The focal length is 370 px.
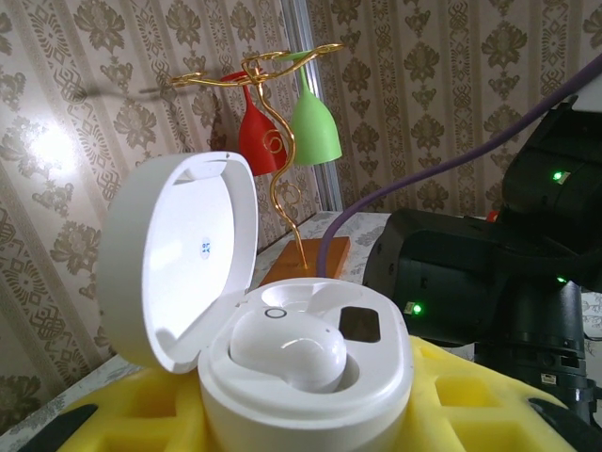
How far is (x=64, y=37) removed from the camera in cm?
46.6

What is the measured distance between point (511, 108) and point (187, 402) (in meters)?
0.73

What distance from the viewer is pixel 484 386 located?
0.07 metres

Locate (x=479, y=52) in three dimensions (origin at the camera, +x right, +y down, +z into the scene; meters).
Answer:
(0.307, -0.305, 0.636)

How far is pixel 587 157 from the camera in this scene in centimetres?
17.8

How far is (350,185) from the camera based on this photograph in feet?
2.97

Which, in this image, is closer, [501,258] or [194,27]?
[501,258]

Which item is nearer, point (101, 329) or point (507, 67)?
point (101, 329)

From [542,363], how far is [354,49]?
72.2 cm

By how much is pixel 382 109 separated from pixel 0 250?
688 millimetres

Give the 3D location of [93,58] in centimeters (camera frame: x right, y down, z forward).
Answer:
(-28.7, -22.8, 49.4)

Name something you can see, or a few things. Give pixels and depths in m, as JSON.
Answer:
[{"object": "white charging case", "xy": [376, 378], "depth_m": 0.059}]

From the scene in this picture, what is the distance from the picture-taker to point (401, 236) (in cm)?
19.5

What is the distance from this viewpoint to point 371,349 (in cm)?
6.7

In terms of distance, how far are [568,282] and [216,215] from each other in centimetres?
20.7

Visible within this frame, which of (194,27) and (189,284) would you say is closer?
(189,284)

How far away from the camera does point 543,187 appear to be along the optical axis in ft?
0.64

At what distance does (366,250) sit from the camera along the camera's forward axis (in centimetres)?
65.9
